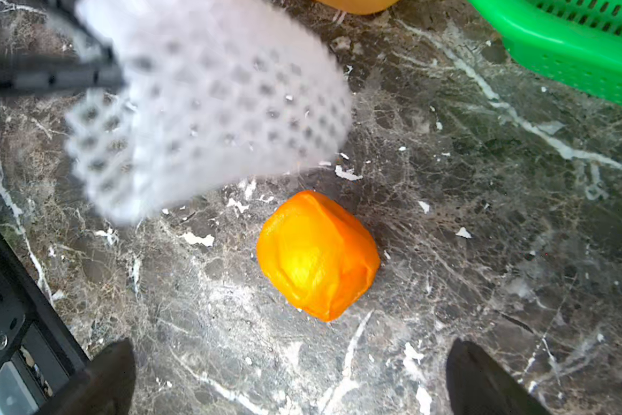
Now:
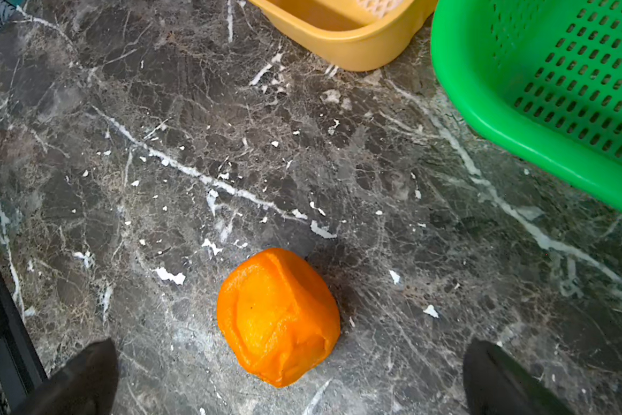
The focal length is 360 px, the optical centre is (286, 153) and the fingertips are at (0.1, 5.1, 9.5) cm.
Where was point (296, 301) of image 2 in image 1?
[338, 233]
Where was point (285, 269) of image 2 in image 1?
[322, 206]
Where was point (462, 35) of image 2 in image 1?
out of view
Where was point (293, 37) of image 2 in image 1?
out of view
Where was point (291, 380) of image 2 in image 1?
[337, 313]
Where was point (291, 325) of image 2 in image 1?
[336, 256]
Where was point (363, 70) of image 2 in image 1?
[371, 12]
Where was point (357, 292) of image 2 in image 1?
[389, 226]
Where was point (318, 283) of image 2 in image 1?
[353, 220]
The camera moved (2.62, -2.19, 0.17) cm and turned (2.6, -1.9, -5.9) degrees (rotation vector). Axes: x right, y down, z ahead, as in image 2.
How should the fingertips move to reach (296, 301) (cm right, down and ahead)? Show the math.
Same point in image 1: (338, 233)
Lens distortion: small
Without the rotation = (338, 233) rotated by (-2.6, 1.9, 5.9) degrees = (341, 256)
Parallax in x = 341 − 296 = 45 px
Pixels from centre = 341 − 286 = 55 px
Depth = (focal length × move right − pixels from centre × move ahead) ÷ parallax = (360 × 2.62 − 55 × 0.17) ÷ 45 = (943.2 − 9.35) ÷ 45 = 933.85 ÷ 45 = 20.8 cm
Right of the camera ≈ 0.6 cm
Down from the camera ≈ 8.0 cm
Offset = (right, down, depth) − fingertips = (0.6, 8.0, 20.8) − (0.1, 5.1, 9.5) = (0.5, 2.9, 11.3) cm
Would the fingertips close on that exact spot? no
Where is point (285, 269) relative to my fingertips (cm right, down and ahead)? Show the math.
Same point in image 1: (322, 206)
Lens distortion: small
Without the rotation = (322, 206) rotated by (-2.6, 1.9, 5.9) degrees = (328, 227)
Parallax in x = 328 − 285 = 43 px
Pixels from centre = 328 − 286 = 42 px
Depth = (focal length × move right − pixels from centre × move ahead) ÷ parallax = (360 × 2.62 − 42 × 0.17) ÷ 43 = (943.2 − 7.14) ÷ 43 = 936.06 ÷ 43 = 21.8 cm
Right of the camera ≈ -0.1 cm
Down from the camera ≈ 6.5 cm
Offset = (right, down, depth) − fingertips = (-0.1, 6.5, 21.8) − (0.1, 5.1, 9.5) = (-0.2, 1.4, 12.3) cm
Would the fingertips close on that exact spot? no
